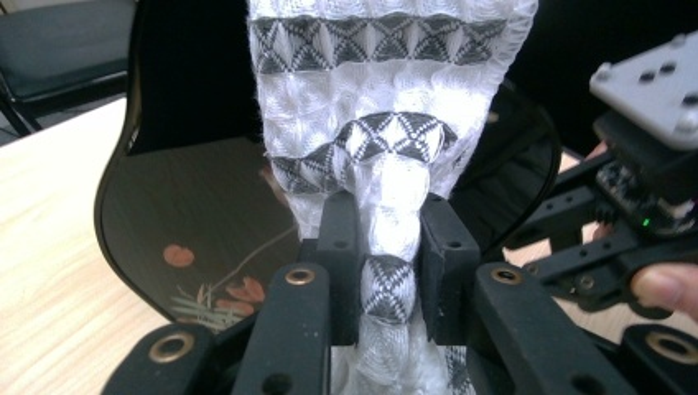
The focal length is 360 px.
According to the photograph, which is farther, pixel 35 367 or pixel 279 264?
pixel 35 367

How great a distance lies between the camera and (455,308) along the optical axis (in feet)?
0.233

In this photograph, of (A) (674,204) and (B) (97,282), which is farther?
(B) (97,282)

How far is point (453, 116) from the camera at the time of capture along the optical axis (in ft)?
0.294

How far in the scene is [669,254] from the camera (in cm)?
14.7

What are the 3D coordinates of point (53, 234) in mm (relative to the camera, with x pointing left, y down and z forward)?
(255, 32, 306)

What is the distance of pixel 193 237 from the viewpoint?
16.8 cm

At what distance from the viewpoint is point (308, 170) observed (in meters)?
0.091

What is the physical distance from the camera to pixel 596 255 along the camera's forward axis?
0.161 meters

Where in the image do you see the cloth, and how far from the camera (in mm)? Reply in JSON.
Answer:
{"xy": [387, 155], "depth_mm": 80}

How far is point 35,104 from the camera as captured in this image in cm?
77.1

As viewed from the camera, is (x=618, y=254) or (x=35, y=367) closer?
(x=618, y=254)

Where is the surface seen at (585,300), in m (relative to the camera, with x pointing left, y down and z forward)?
(-0.105, 0.046, 0.158)

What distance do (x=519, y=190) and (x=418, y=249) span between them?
109 millimetres

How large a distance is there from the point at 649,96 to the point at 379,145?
132 millimetres

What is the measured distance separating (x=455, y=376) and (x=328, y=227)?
0.158 feet

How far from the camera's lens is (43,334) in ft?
0.839

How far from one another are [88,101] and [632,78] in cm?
102.8

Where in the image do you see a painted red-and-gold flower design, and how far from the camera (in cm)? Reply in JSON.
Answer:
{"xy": [178, 257], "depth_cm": 17.7}
